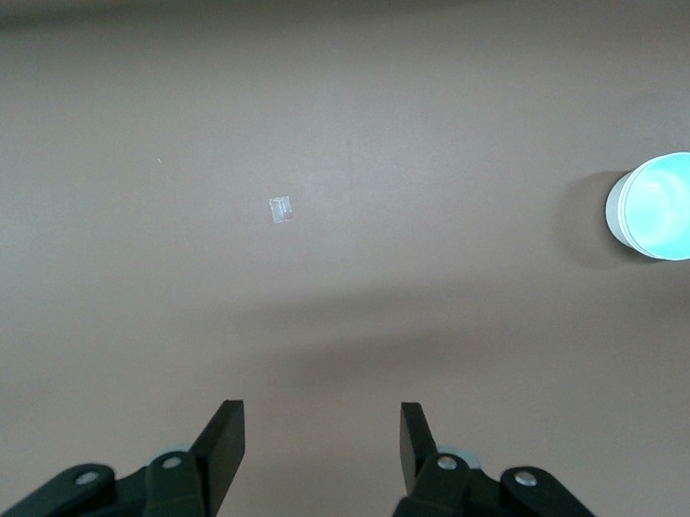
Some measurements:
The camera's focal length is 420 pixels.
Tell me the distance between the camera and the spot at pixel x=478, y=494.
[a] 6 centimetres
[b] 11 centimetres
[b]

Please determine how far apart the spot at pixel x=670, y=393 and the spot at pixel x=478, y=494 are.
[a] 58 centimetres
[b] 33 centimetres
[a]

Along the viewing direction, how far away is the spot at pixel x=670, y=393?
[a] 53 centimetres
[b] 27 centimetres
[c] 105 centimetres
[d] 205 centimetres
[a]

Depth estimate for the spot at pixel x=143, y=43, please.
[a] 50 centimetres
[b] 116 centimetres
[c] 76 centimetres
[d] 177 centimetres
[a]

